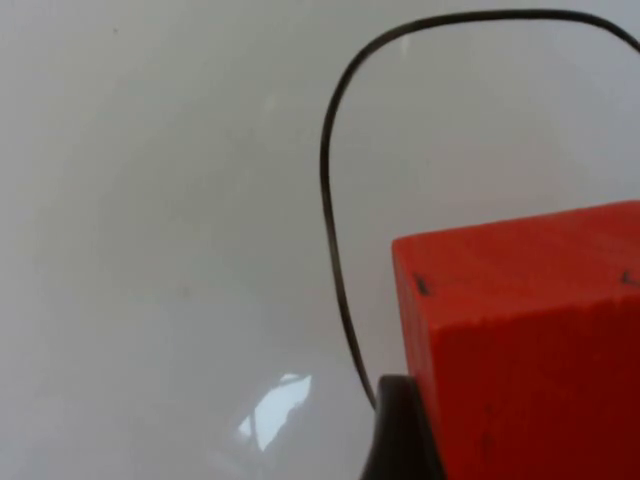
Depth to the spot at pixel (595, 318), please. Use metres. approximately 0.086m
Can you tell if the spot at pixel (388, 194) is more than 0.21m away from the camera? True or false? false
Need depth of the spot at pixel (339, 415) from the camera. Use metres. approximately 0.148m
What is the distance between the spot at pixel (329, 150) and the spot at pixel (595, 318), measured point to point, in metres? approximately 0.068m
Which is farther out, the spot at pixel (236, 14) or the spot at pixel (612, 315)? the spot at pixel (236, 14)
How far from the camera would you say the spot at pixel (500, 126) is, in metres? approximately 0.136m
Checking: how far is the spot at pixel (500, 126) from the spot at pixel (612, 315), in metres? approximately 0.062m
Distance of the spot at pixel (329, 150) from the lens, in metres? approximately 0.134m
